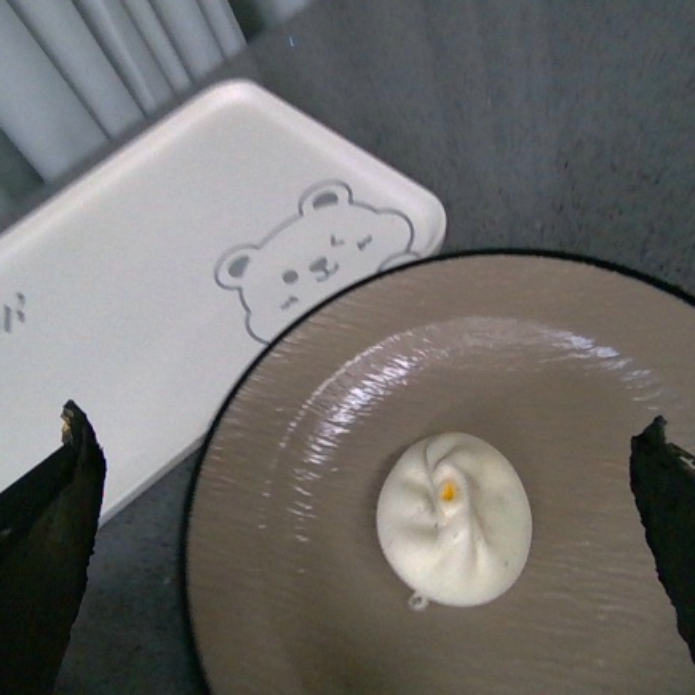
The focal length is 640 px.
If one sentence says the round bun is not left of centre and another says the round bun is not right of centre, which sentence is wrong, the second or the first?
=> The second
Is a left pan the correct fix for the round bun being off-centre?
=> No
